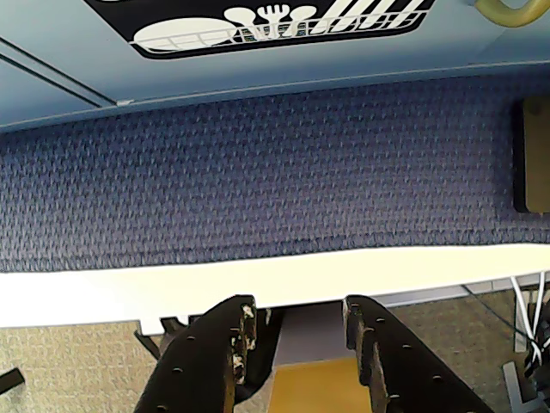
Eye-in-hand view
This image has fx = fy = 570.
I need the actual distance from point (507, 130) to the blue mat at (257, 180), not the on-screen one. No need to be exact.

approx. 18 cm

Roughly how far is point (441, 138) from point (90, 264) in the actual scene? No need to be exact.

approx. 27 cm

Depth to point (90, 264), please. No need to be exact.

approx. 41 cm

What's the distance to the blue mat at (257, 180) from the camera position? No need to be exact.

approx. 40 cm

